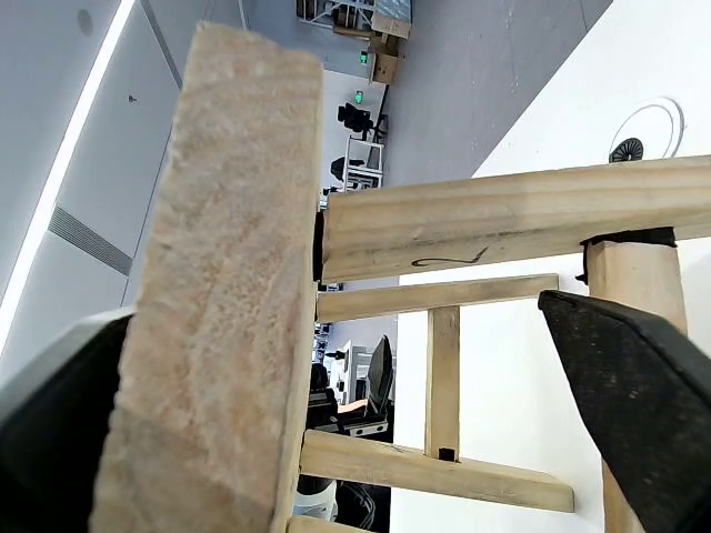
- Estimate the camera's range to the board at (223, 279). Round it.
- 0.06 m
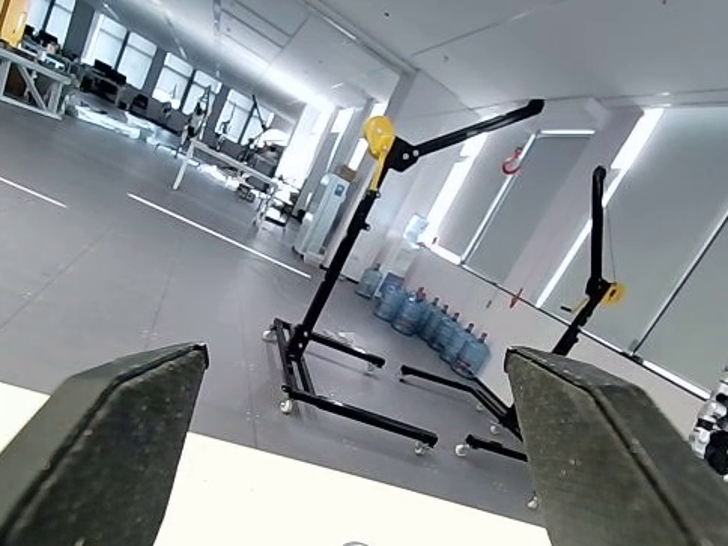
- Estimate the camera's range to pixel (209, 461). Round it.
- 0.41 m
